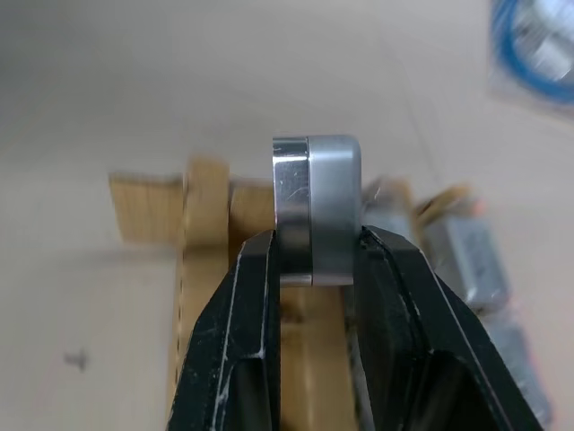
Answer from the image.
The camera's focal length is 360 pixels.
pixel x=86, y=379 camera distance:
5.2 inches
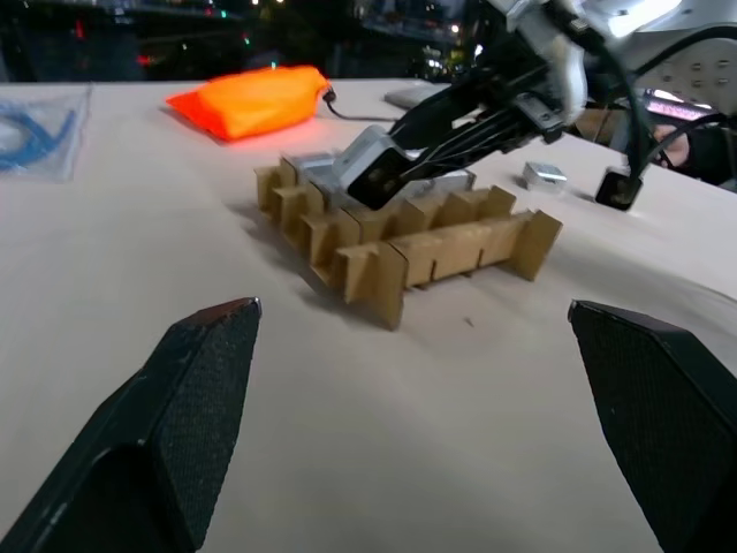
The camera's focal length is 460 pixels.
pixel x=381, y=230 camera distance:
11.7 inches
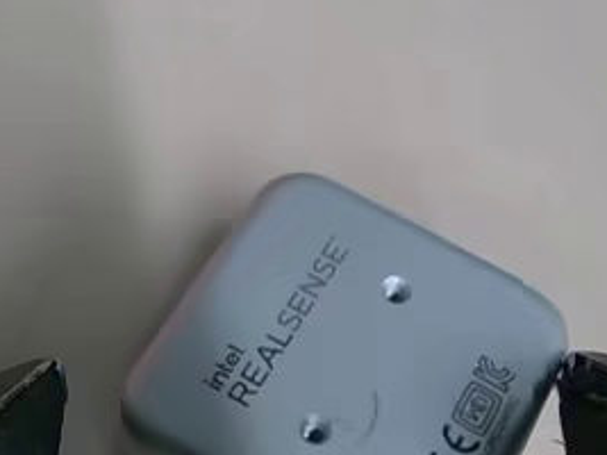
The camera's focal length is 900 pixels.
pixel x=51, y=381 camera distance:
3.8 inches
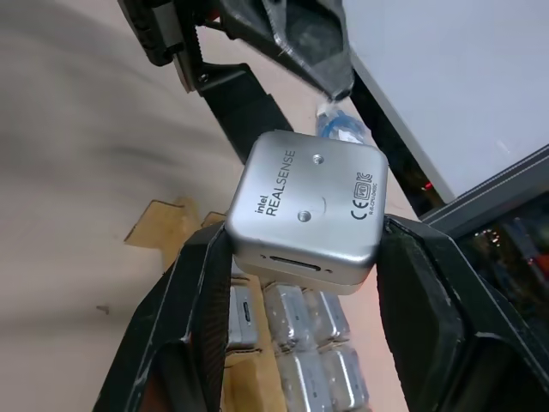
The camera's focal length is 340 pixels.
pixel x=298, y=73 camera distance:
3.0 inches
